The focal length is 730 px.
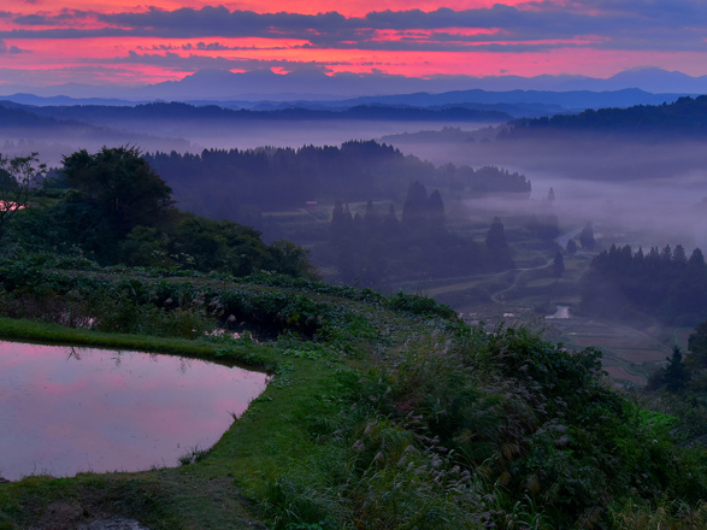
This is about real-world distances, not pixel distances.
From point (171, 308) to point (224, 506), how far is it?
26.2 feet

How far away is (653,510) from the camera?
777cm

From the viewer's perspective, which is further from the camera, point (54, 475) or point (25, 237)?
point (25, 237)

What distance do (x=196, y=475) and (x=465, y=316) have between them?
9.45 m

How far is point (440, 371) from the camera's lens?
8.40 m

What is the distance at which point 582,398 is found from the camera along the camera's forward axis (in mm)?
9525

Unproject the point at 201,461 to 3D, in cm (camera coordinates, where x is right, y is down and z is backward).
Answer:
(-132, 174, -666)

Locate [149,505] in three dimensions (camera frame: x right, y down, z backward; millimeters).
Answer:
(-1488, 1774, -5613)

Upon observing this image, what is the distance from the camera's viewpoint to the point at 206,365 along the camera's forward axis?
382 inches

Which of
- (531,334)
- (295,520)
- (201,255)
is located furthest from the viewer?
(201,255)

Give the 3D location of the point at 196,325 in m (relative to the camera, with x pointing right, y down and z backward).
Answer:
(-2.39, 0.93, -11.54)

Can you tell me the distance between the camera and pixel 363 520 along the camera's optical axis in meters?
5.57

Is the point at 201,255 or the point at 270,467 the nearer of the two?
the point at 270,467

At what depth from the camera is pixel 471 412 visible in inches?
302

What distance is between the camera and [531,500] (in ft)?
22.1

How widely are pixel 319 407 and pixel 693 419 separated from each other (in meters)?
11.6

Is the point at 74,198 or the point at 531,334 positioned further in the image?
the point at 74,198

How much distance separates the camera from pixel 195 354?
32.9 feet

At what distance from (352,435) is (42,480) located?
2675mm

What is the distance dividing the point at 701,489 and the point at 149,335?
7.69m

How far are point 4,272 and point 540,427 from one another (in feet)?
33.5

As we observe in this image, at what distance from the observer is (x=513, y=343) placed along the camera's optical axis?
9.58m

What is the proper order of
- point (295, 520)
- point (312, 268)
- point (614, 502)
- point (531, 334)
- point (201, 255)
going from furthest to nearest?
1. point (312, 268)
2. point (201, 255)
3. point (531, 334)
4. point (614, 502)
5. point (295, 520)
